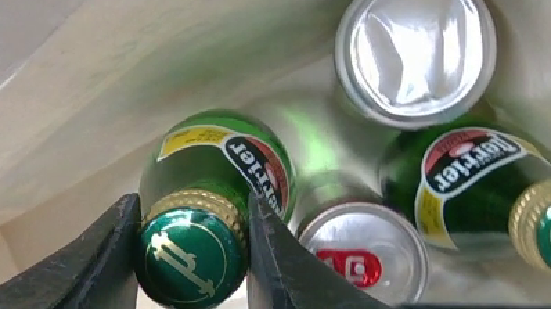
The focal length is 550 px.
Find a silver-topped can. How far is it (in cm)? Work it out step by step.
Location: (416, 46)
Edge pixels: (335, 49), (494, 49)
Size in the image = 494 − 335 = 159 px
Physical size ≈ 5.3 cm
Depth = focal length × physical size ÷ size in the image = 550 × 5.3 ÷ 159 = 18.3 cm
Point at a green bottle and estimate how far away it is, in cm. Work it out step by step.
Location: (474, 184)
Edge pixels: (487, 251), (533, 144)
Size in the image = √((533 − 487)² + (251 − 144)²) = 116 px
Physical size ≈ 4.4 cm
Depth = focal length × physical size ÷ size in the image = 550 × 4.4 ÷ 116 = 20.9 cm
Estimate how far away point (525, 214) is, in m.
0.156
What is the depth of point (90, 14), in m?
0.120
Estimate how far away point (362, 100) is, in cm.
19.6
